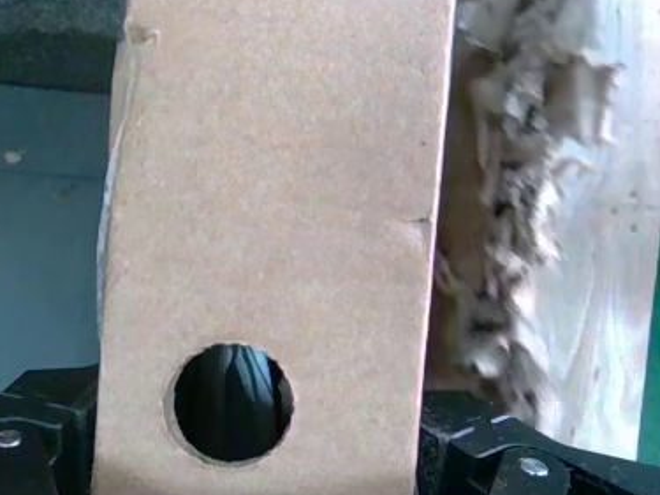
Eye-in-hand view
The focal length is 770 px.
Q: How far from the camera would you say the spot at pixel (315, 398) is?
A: 11.9 cm.
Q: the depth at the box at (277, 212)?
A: 11.9 cm.
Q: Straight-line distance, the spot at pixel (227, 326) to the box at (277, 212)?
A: 1.9 cm.
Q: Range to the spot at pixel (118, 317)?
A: 11.6 cm.
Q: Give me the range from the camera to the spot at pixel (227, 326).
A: 11.8 cm.
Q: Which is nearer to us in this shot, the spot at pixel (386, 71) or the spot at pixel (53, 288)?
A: The spot at pixel (386, 71).
